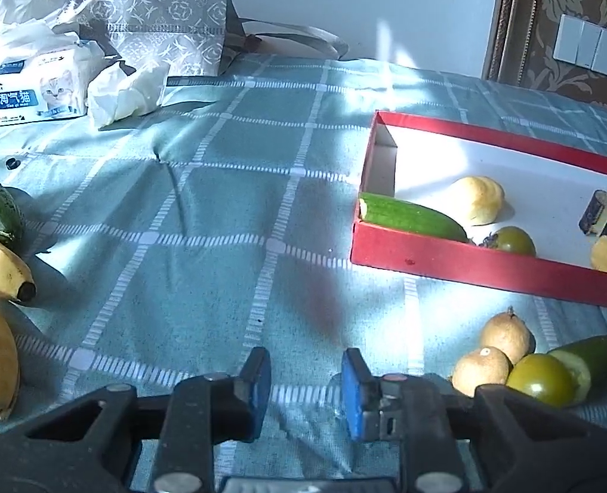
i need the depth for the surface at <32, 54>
about 0.415 m

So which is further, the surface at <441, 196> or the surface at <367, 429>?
the surface at <441, 196>

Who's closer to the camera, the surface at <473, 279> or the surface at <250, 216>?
the surface at <473, 279>

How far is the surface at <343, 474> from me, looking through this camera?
about 0.175 m

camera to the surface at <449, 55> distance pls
about 0.771 m

